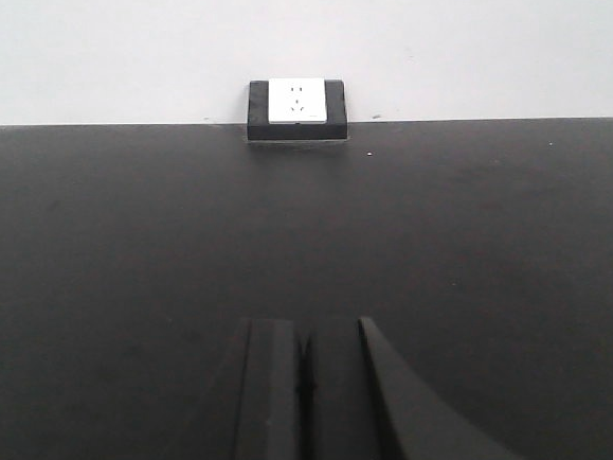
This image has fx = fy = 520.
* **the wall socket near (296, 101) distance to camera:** 77.5cm
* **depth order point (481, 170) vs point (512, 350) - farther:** Point (481, 170)
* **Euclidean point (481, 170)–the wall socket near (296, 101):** 28.5cm
